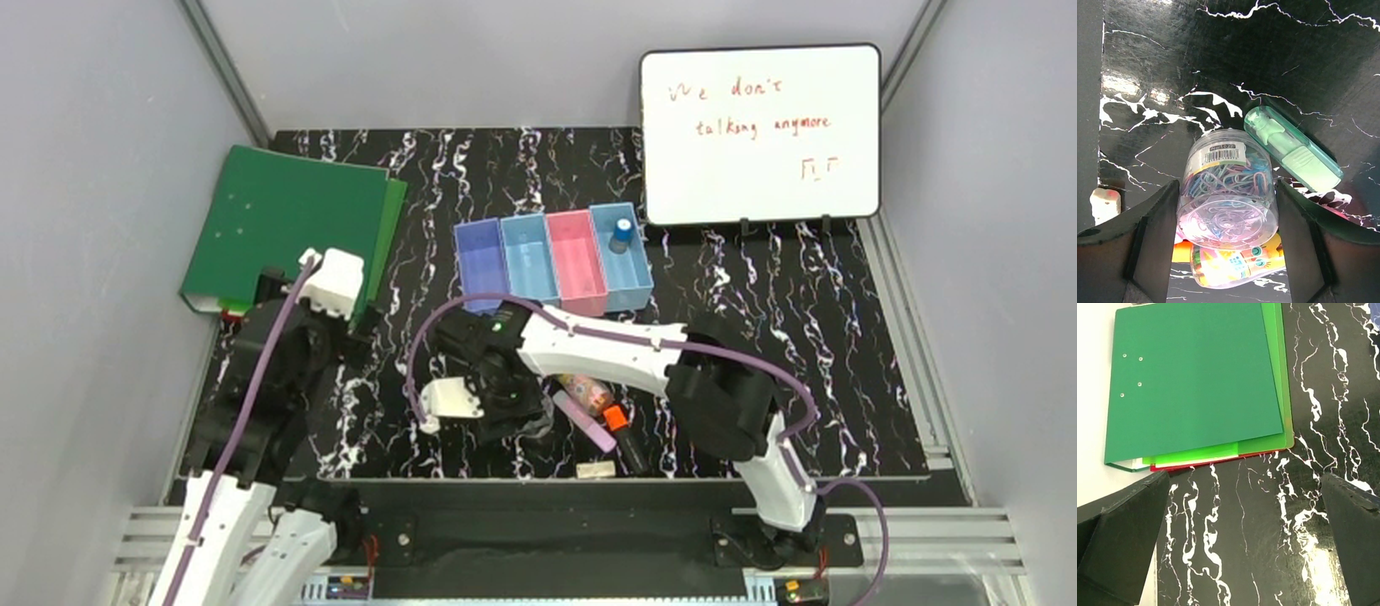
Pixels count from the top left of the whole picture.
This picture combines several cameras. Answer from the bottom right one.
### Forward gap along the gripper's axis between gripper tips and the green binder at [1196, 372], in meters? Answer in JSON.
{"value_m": 0.294}

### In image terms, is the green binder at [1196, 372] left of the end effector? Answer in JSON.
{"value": true}

